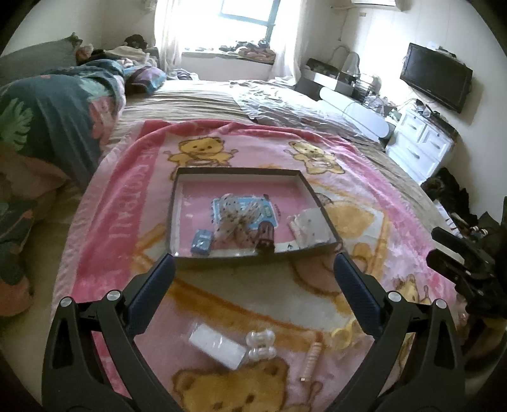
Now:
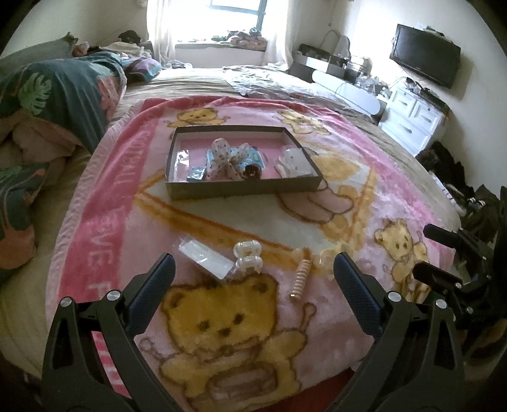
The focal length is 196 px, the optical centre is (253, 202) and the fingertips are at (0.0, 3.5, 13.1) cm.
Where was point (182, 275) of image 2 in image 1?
[193, 362]
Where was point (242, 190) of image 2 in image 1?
[254, 261]
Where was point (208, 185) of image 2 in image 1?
[216, 260]
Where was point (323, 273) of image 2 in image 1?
[333, 353]
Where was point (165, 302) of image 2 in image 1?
[177, 384]
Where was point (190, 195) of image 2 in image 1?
[196, 265]
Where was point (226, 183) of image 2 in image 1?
[237, 258]
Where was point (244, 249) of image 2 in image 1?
[258, 341]
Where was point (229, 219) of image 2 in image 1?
[239, 296]
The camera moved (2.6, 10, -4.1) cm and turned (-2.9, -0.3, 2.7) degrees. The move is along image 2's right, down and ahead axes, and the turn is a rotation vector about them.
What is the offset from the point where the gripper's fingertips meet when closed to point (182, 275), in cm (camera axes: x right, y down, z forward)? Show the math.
In image 1: (193, 362)
Lens distortion: too large to triangulate
Depth ≈ 23.1 cm
Right of the camera ≈ -9.3 cm
Down from the camera ≈ 9.6 cm
Offset = (right, down, depth) - fingertips = (-9.3, 9.6, 23.1) - (0.0, 3.5, 13.1) = (-9.3, 6.1, 10.0) cm
Between the fingers? no
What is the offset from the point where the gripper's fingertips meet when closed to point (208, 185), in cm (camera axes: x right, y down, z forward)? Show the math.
In image 1: (216, 260)
Lens distortion: small
With the camera's turn undone = (216, 260) rotated by (2.9, 0.3, -2.7) degrees = (220, 251)
Disparity in y = 251 - 185 = 66 px
Pixels from centre = 251 - 202 = 49 px
Depth = (focal length * move down - pixels from centre * move ahead) / disparity = (196 * 10 - 49 * (-4.1)) / 66 = (1960 - (-200.9)) / 66 = 2160.9 / 66 = 32.7 cm
Right of the camera ≈ -7.7 cm
Down from the camera ≈ -2.8 cm
Offset = (right, down, depth) - fingertips = (-7.7, -2.8, 32.7) - (0.0, 3.5, 13.1) = (-7.7, -6.3, 19.6) cm
Between the fingers? no
